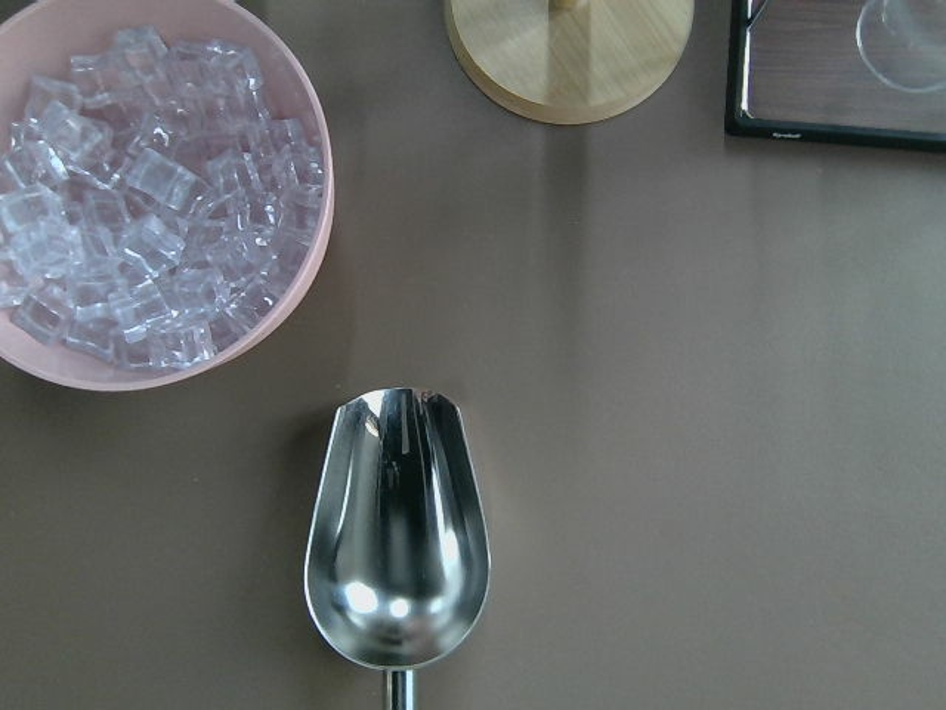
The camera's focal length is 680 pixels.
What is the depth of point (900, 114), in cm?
40.3
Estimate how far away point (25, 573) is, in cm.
39.9
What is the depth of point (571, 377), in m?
0.401
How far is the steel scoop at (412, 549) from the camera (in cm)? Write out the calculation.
True span ≈ 9.7 cm
Opposite edges: (308, 541), (490, 556)
Apparent span = √((490 - 308)² + (556 - 541)²) = 183 px
Depth = focal length × true span / apparent span = 680 × 9.7 / 183 = 36.0 cm
